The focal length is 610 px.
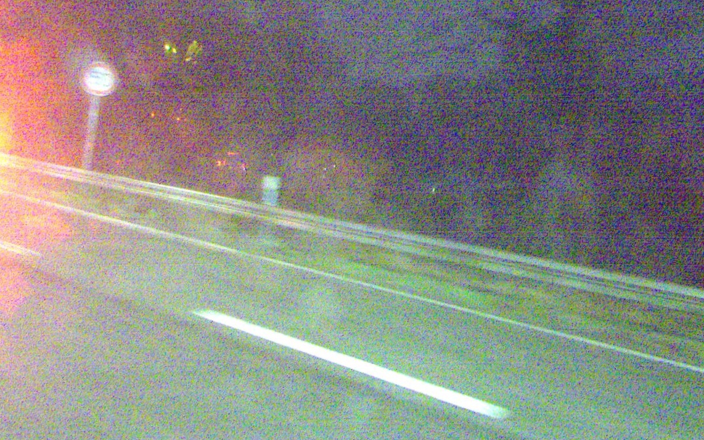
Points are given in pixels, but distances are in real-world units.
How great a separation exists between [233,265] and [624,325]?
5582mm

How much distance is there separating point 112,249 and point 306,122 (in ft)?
28.5

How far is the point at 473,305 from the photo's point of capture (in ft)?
27.2

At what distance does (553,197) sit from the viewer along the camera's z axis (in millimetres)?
16791

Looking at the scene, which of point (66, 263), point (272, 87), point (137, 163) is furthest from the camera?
point (137, 163)

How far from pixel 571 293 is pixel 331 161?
6.82 metres

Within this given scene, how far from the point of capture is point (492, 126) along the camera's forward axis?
1784 cm

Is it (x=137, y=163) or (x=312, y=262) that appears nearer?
(x=312, y=262)

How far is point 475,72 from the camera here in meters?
16.4

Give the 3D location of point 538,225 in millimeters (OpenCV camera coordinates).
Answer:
(5277, 166, 16799)

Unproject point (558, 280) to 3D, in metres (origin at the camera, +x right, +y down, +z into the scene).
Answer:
(2.78, 0.78, 8.00)

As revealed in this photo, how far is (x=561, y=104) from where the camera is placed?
17.3 meters

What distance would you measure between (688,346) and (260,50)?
13.2 meters

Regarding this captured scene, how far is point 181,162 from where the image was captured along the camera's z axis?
21141 millimetres

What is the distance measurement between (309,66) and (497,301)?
424 inches

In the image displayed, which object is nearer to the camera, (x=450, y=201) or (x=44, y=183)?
(x=44, y=183)

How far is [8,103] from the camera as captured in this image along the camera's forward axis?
92.8ft

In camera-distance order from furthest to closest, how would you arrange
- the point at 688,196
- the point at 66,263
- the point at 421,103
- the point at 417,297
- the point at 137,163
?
the point at 137,163 > the point at 421,103 > the point at 688,196 > the point at 417,297 > the point at 66,263

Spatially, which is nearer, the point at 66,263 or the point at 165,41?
the point at 66,263

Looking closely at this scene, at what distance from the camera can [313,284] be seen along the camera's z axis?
8821mm

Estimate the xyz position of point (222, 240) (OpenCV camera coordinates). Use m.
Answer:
(-2.30, 0.35, 11.21)

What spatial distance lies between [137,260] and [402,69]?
1497 centimetres

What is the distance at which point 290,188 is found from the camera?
15.0m
